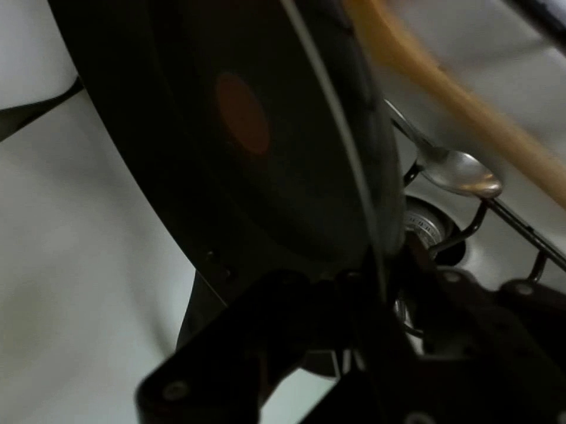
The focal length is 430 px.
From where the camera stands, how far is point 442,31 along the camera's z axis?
0.756 ft

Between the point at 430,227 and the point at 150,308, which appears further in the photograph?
the point at 150,308

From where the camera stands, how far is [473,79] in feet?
0.778

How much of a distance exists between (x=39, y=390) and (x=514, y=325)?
18.04 inches

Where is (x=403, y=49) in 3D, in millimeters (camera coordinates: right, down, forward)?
(68, -91, 240)

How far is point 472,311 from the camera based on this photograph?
0.326 ft

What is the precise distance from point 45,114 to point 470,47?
485 mm

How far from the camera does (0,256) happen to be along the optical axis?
45.4 centimetres

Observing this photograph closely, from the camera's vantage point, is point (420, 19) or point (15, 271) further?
point (15, 271)

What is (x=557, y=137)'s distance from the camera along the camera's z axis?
23.3 cm

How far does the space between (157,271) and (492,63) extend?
0.400 metres

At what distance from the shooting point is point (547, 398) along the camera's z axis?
0.072 metres

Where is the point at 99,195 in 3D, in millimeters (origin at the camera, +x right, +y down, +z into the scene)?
(-209, -19, 508)

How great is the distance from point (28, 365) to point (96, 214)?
16.5cm

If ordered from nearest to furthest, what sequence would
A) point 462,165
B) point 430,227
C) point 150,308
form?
1. point 462,165
2. point 430,227
3. point 150,308

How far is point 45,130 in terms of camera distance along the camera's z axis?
0.517 meters

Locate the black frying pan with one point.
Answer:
(282, 177)

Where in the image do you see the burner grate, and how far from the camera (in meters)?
(523, 229), 0.291 meters

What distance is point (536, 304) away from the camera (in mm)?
112
